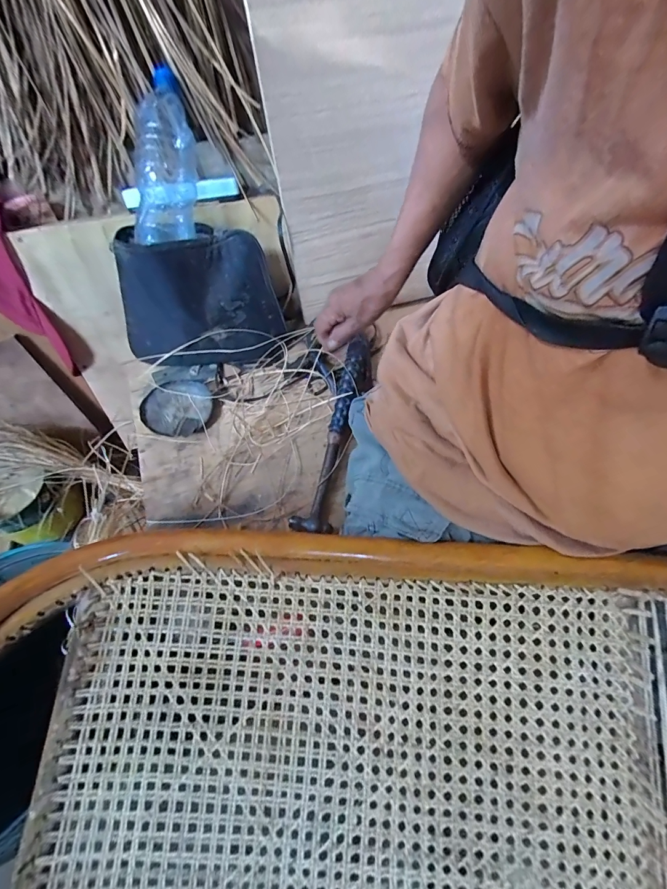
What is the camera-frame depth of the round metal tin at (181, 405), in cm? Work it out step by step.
Edges: (139, 408), (214, 408)
Real span parallel to the image plane ≈ 11.1 cm
Span in pixels = 214 - 139 = 75 px
Focal length ≈ 360 px
Distance from the camera = focal length * real span / span in pixels = 360 * 11.1 / 75 = 53.3 cm
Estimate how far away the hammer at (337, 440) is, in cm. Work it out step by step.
Edges: (370, 340), (305, 533)
Real span parallel to the image plane ≈ 28.7 cm
Span in pixels = sqrt((370 - 305)^2 + (533 - 340)^2) = 204 px
Distance from the camera = focal length * real span / span in pixels = 360 * 28.7 / 204 = 50.6 cm
